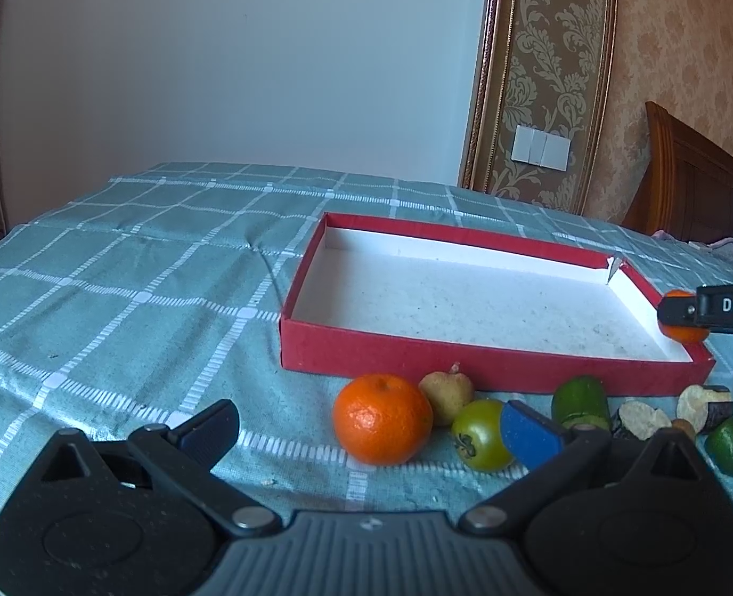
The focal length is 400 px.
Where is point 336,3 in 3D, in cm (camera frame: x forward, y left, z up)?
(70.2, 6.9, 65.2)

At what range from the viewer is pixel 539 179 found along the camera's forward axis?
3.018ft

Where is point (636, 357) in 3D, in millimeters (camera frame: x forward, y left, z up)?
(266, -220, -47)

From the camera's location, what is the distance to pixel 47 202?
77.8 cm

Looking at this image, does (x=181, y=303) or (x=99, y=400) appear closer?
(x=99, y=400)

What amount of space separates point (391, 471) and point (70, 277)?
0.308 metres

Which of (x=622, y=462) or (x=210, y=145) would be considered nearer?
(x=622, y=462)

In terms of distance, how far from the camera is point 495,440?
6.18 inches

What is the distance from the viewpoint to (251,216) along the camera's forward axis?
435 millimetres

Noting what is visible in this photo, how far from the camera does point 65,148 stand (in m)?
0.733

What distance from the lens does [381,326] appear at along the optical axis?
265 millimetres

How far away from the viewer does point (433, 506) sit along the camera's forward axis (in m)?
0.151

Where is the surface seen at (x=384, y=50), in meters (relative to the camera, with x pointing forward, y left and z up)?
(0.765, -0.038, 0.553)

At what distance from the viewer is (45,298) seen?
244 mm

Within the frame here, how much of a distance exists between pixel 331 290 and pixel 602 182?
108.7 centimetres

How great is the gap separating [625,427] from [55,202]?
1.183 metres

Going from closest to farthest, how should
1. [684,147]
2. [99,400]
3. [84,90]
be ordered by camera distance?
1. [99,400]
2. [84,90]
3. [684,147]

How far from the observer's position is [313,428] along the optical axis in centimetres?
18.3

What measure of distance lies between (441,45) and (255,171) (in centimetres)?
52.1

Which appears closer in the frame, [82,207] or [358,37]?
[82,207]

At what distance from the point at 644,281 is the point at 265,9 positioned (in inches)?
34.63

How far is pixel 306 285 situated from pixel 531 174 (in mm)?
825

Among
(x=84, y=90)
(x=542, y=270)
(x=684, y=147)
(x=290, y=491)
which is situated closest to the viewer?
(x=290, y=491)
